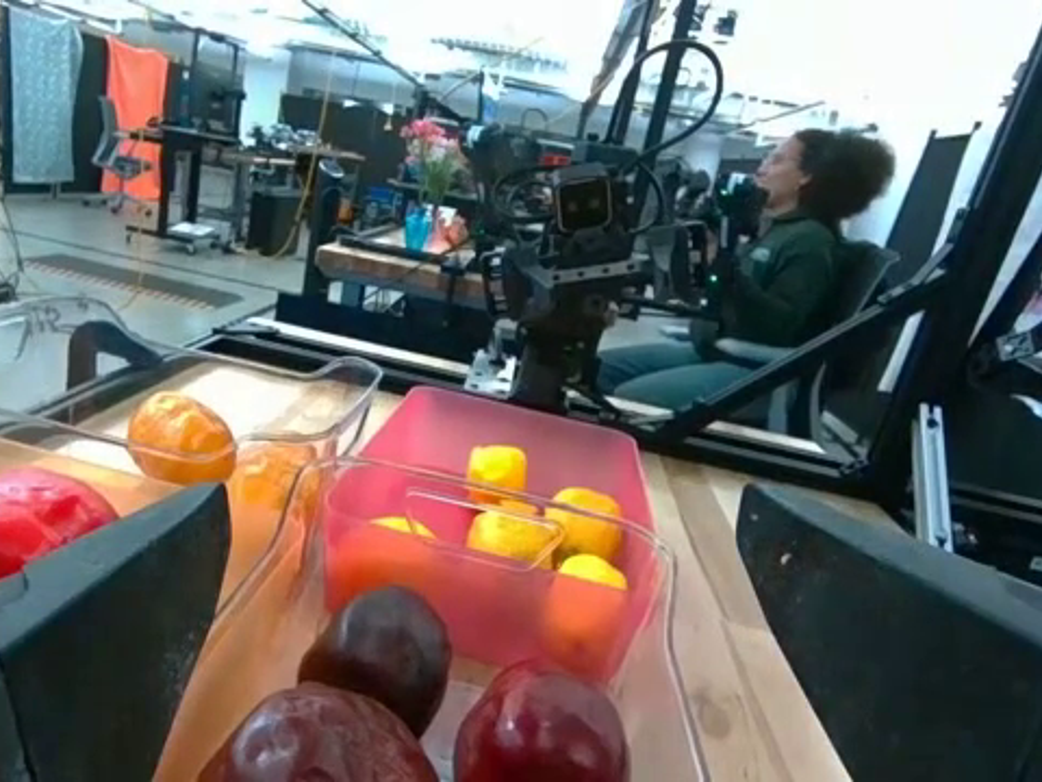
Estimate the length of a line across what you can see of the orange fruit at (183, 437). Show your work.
Real size ≈ 6.9 cm
Edges: (129, 437), (233, 437)
Apparent size = 233 - 129 = 104 px
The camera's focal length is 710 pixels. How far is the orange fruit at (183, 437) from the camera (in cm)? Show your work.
Depth = focal length × real size / apparent size = 710 × 6.9 / 104 = 47.1 cm
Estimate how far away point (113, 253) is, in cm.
497.6
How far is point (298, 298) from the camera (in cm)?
182.7
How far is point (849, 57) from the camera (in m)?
4.289
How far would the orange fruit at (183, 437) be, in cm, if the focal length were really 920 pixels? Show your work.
Depth = focal length × real size / apparent size = 920 × 6.9 / 104 = 61.0 cm
